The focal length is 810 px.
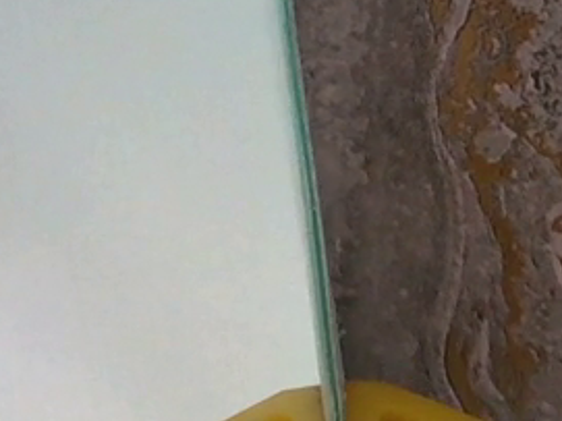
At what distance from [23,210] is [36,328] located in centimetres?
2.1

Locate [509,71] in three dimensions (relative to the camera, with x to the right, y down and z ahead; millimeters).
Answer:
(32, -19, 111)

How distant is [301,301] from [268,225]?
0.013 metres

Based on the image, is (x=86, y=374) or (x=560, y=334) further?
(x=86, y=374)

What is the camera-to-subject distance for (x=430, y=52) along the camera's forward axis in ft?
0.372

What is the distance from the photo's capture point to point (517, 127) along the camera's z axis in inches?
4.42

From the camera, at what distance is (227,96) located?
0.406 ft

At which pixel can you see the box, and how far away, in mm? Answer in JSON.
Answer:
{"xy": [19, 139], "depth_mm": 137}

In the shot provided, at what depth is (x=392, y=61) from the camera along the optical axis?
11.5cm

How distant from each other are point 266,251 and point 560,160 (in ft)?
0.152

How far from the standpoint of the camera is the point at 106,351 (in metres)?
0.141

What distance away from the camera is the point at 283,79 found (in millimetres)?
121

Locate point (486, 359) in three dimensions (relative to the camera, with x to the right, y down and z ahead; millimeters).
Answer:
(31, 22, 122)

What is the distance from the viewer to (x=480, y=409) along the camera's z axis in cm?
12.4

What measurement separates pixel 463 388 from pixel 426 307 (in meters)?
0.014

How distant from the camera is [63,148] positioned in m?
0.135

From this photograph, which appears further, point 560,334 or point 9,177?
point 9,177
